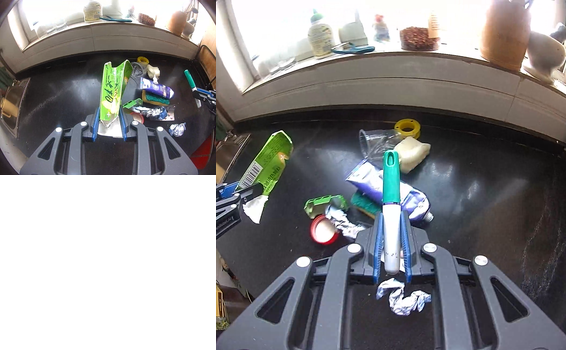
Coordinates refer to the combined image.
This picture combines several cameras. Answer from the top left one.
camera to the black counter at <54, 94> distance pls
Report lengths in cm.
Estimated at 28.6 cm.
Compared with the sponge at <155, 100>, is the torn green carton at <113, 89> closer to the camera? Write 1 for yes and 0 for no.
1
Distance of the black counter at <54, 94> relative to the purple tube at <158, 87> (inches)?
My estimate is 15.2 in.
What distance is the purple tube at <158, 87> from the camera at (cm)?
The camera is 23.5 cm from the purple tube at <158, 87>.
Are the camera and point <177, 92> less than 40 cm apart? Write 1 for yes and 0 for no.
1
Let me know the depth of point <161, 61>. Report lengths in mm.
Depth: 366 mm.
